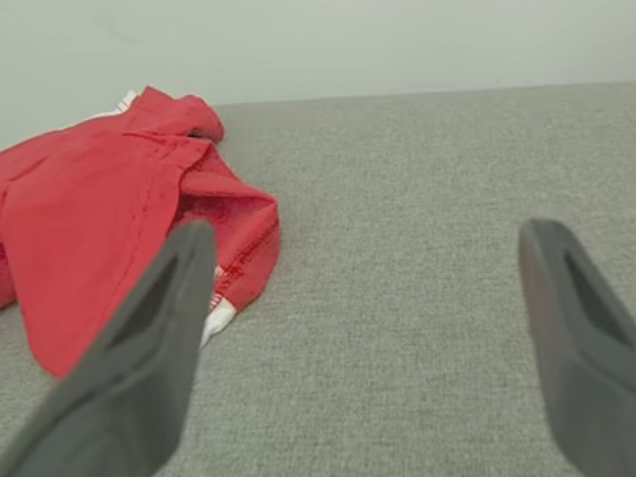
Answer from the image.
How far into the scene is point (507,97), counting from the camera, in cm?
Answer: 46.4
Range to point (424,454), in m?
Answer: 0.245
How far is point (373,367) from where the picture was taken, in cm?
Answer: 27.7
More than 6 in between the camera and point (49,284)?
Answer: Yes
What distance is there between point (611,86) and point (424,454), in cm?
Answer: 31.4
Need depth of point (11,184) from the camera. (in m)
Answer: 0.367
